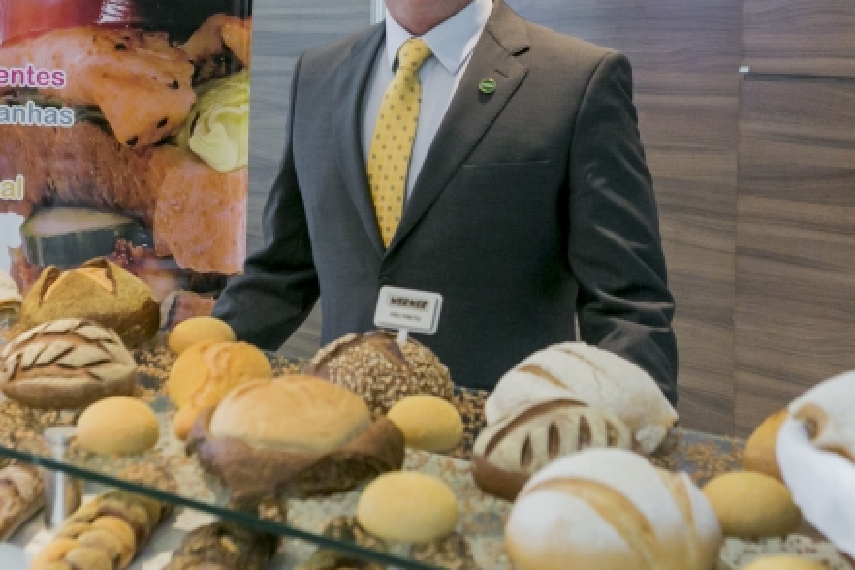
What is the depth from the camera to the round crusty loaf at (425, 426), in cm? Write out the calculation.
Opposite edges: (387, 418), (462, 418)
Real span parallel to the image plane: about 5.8 cm
Apparent span = 462 - 387 = 75 px
Focal length: about 1160 px
Depth = focal length * real span / apparent span = 1160 * 5.8 / 75 = 89.7 cm
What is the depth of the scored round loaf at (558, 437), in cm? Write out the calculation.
Opposite edges: (474, 483), (620, 419)
Real span parallel to the image plane: about 10.9 cm
Apparent span = sqrt((620 - 474)^2 + (483 - 419)^2) = 159 px
Depth = focal length * real span / apparent span = 1160 * 10.9 / 159 = 79.5 cm
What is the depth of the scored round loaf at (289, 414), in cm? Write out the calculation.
Opposite edges: (216, 405), (371, 421)
Real span parallel to the image plane: about 10.7 cm
Apparent span = sqrt((371 - 216)^2 + (421 - 405)^2) = 156 px
Depth = focal length * real span / apparent span = 1160 * 10.7 / 156 = 79.6 cm
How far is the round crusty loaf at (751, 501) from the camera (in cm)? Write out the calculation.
Opposite edges: (710, 505), (797, 505)
Real span parallel to the image plane: about 5.6 cm
Apparent span = 797 - 710 = 87 px
Depth = focal length * real span / apparent span = 1160 * 5.6 / 87 = 74.7 cm
